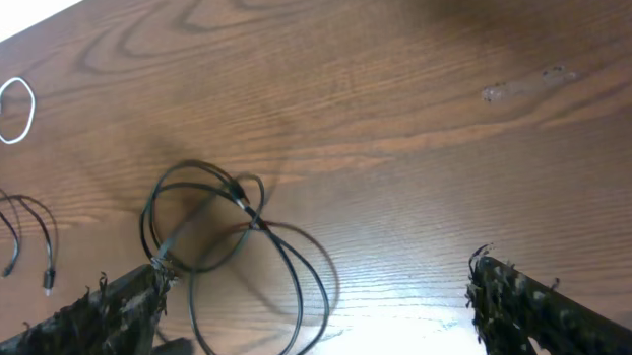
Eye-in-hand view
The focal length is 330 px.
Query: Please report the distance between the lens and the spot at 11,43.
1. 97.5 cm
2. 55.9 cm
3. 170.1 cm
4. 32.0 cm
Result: 2.
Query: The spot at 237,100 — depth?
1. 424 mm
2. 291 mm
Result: 1.
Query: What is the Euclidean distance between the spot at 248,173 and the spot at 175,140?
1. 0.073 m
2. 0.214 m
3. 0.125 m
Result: 3.
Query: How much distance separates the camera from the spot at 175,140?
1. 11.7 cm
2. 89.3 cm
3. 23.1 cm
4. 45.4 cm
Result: 4.
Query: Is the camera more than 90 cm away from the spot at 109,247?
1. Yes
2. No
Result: 2.
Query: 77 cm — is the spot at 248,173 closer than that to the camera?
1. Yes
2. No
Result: 1.
